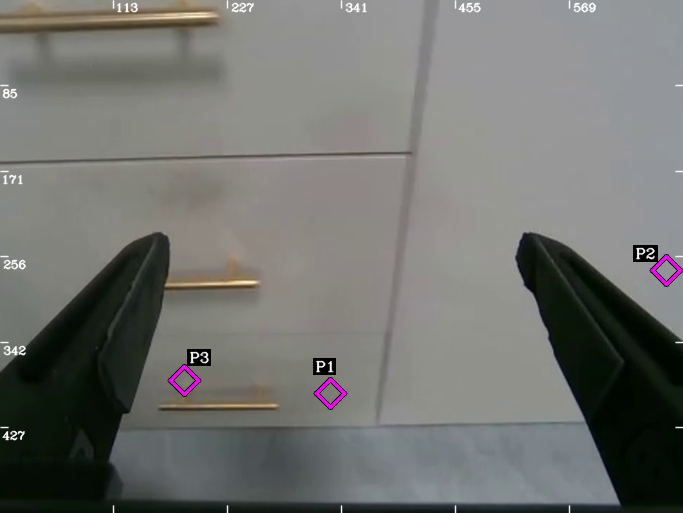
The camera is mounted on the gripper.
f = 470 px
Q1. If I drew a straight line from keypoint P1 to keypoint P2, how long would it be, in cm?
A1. 42.4cm

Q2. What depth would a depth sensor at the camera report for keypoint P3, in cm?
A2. 61.2cm

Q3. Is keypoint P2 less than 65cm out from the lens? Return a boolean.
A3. True

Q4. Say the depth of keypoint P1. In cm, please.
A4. 65.5cm

